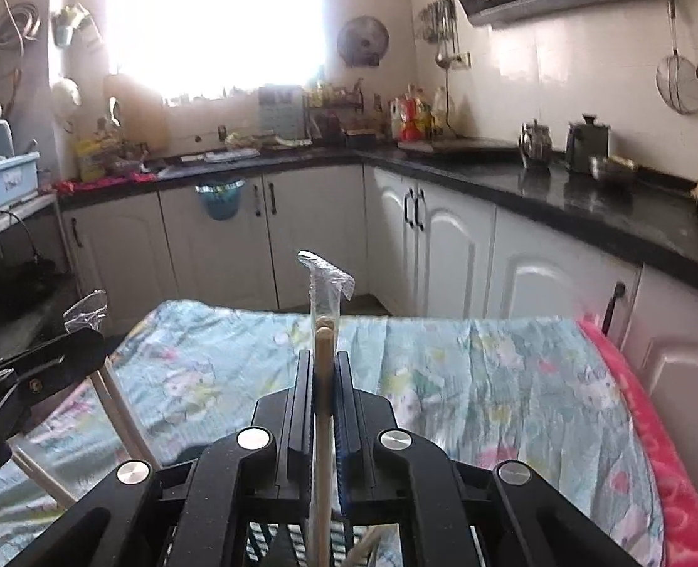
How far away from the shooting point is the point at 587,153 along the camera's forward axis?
2.984ft

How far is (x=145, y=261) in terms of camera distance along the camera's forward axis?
138.2cm

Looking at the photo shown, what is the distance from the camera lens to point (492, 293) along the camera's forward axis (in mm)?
875

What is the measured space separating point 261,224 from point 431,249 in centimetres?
68.7

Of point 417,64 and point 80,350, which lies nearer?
point 80,350

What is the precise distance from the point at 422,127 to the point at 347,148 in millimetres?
369

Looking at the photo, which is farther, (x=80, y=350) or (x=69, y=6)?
(x=69, y=6)

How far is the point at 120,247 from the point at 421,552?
1.578 meters

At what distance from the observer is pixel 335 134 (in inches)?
71.93

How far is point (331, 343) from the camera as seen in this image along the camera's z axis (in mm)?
110

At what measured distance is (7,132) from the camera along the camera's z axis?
3.123ft

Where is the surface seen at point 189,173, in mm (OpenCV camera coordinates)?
(-607, -421, 1344)

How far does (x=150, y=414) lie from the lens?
422mm

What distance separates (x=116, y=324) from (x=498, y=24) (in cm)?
206.4

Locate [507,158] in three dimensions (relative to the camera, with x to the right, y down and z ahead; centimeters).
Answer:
(51.9, -39.7, 113.2)

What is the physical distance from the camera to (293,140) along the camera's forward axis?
1.843 m

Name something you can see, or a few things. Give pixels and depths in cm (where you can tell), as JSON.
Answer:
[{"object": "black counter", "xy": [608, 209], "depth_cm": 57.1}, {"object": "pink blanket", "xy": [671, 491]}]

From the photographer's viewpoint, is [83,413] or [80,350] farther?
[83,413]
